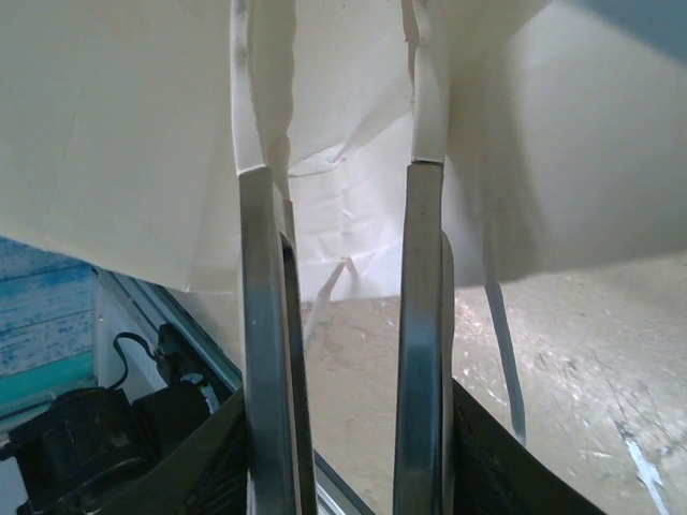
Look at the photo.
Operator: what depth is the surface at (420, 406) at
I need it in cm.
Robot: 7.6 cm
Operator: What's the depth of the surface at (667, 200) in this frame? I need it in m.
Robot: 0.151 m
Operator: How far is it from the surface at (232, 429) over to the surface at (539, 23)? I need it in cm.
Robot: 18.3 cm
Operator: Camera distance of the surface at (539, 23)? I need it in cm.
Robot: 16.7 cm
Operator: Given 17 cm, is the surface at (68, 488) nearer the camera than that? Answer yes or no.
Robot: no
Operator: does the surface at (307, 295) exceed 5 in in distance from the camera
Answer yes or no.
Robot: yes
